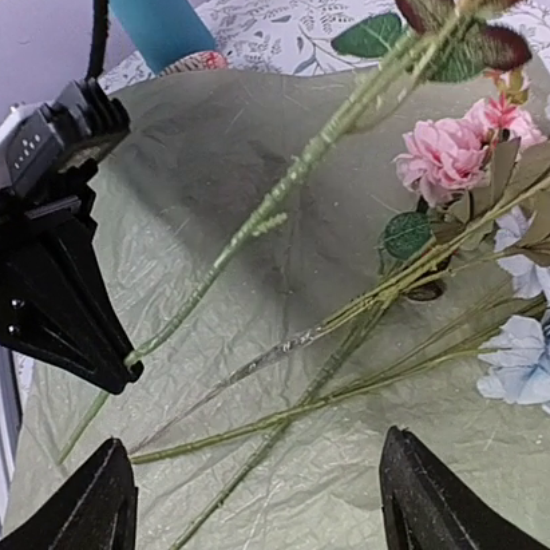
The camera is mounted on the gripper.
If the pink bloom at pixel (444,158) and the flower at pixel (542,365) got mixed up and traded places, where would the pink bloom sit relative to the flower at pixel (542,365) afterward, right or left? Right
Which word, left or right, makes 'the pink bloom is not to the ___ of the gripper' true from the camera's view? Left
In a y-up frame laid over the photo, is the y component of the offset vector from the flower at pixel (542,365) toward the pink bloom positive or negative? Positive
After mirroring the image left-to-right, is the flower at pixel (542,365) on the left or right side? Left
